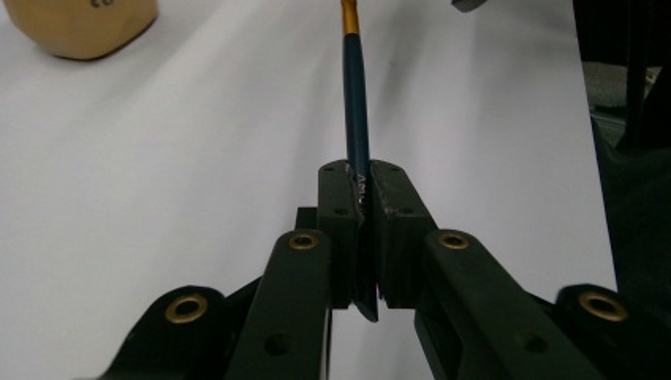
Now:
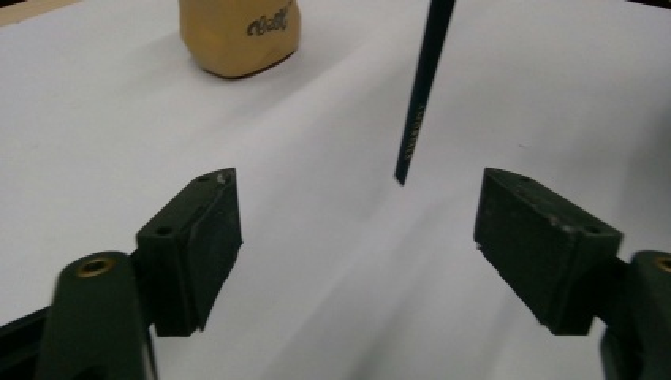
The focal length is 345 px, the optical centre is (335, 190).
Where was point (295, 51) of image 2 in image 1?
[157, 17]
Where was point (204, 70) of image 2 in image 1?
[57, 56]
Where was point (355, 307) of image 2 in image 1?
[274, 236]
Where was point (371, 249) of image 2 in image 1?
[277, 184]
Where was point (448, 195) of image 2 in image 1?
[336, 120]
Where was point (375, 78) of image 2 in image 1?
[247, 29]
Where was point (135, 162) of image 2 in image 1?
[5, 169]
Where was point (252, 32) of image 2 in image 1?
[97, 3]
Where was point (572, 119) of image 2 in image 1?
[429, 31]
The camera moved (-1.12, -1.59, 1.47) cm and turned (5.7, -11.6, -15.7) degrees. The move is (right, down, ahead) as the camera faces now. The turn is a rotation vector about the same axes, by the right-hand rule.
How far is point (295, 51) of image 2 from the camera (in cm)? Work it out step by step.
Same point in image 1: (157, 17)
Lens distortion: small
With the camera's turn undone = (157, 17) rotated by (-5.7, 11.6, 15.7) degrees = (285, 39)
Shift in y = 39 - 51 = -12 px
Pixels from centre = 39 - 190 = -151 px
Depth = (focal length * move down - pixels from centre * move ahead) / shift = (345 * (-1.59) - (-151) * 1.47) / (-12) = (-548.55 - (-221.97)) / (-12) = -326.58 / (-12) = 27.2 cm
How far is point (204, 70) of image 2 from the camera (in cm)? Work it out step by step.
Same point in image 1: (57, 56)
Lens distortion: small
With the camera's turn undone = (57, 56) rotated by (-5.7, 11.6, 15.7) degrees = (198, 56)
Shift in y = 56 - 70 = -14 px
Pixels from centre = 56 - 190 = -134 px
Depth = (focal length * move down - pixels from centre * move ahead) / shift = (345 * (-1.59) - (-134) * 1.47) / (-14) = (-548.55 - (-196.98)) / (-14) = -351.57 / (-14) = 25.1 cm
